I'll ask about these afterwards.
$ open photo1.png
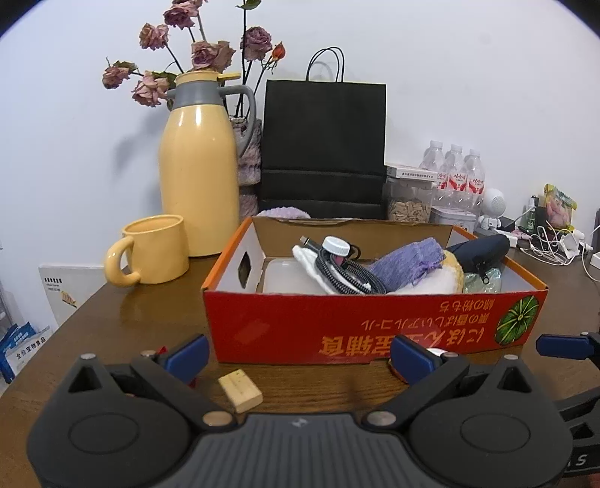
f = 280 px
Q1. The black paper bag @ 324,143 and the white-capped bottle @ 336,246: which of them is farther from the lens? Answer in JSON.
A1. {"value": "black paper bag"}

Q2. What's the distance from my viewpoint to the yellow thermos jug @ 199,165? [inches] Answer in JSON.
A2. {"value_in": 15.3}

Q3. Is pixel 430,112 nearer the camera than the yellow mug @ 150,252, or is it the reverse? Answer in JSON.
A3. {"value": "yellow mug @ 150,252"}

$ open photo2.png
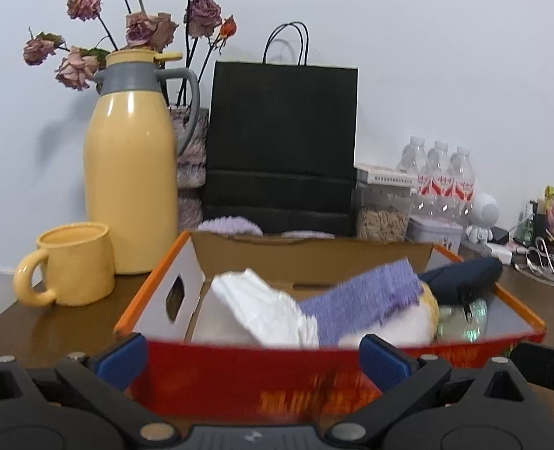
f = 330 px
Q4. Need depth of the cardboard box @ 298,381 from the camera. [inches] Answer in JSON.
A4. {"value_in": 7.1}

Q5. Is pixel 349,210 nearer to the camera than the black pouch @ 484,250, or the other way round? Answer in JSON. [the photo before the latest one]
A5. {"value": "black pouch @ 484,250"}

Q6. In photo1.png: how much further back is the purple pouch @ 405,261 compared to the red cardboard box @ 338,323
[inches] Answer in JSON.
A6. {"value_in": 2.9}

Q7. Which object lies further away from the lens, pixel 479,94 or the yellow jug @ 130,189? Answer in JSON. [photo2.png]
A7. {"value": "pixel 479,94"}

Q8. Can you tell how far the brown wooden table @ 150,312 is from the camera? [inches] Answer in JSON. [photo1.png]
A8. {"value_in": 11.5}

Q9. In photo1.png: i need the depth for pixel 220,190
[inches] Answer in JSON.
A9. {"value_in": 16.7}

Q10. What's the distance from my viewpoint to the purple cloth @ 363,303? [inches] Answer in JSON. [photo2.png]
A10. {"value_in": 10.4}

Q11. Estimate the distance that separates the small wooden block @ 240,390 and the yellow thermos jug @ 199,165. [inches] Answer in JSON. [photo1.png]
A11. {"value_in": 13.4}

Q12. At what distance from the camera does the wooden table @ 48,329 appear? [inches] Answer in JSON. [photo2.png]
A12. {"value_in": 10.5}

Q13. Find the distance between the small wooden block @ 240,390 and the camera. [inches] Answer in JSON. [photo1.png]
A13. {"value_in": 7.3}

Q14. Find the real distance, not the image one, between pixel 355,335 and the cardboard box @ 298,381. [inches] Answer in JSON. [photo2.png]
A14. {"value_in": 2.6}

